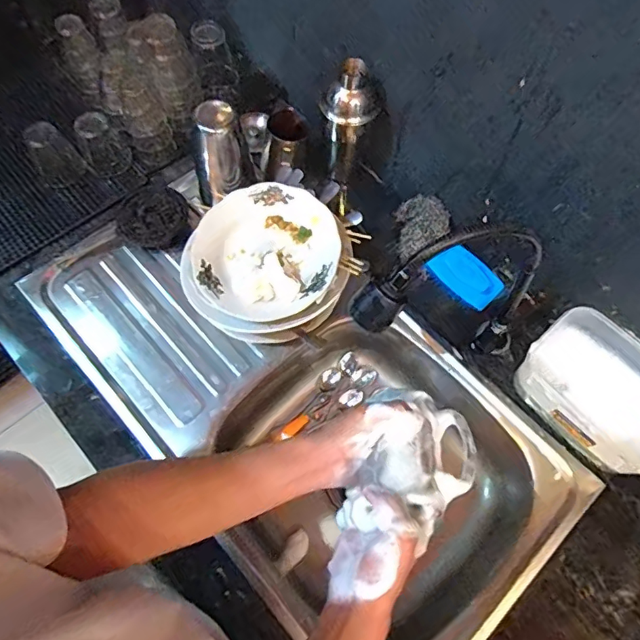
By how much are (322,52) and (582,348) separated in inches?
24.66

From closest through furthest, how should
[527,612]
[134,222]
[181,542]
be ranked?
[181,542] → [527,612] → [134,222]

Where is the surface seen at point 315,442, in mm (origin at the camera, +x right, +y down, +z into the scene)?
(-4, 117, 470)

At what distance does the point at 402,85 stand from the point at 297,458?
0.518 m

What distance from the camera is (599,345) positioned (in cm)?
67.5

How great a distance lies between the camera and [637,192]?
51.4 cm

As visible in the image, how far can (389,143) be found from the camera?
730 millimetres

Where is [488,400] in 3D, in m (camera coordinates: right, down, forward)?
(0.234, 0.112, 0.683)

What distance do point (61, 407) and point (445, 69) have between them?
2.135 feet

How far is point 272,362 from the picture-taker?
67.8 centimetres

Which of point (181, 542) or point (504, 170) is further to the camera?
point (504, 170)

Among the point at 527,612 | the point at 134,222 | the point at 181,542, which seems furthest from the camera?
the point at 134,222

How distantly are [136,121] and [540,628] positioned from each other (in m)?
0.868

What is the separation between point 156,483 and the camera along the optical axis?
1.400 feet

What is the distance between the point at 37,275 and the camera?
2.330 feet

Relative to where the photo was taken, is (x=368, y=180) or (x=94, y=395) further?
(x=368, y=180)

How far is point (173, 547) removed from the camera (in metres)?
0.434

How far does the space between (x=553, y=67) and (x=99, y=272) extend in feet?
2.072

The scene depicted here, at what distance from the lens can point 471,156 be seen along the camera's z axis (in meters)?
0.663

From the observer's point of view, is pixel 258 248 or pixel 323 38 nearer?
pixel 258 248

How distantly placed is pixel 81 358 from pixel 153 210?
0.246 meters

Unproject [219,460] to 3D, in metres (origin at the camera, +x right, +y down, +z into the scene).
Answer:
(-0.094, 0.131, 0.459)

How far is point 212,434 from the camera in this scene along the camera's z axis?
2.087 ft
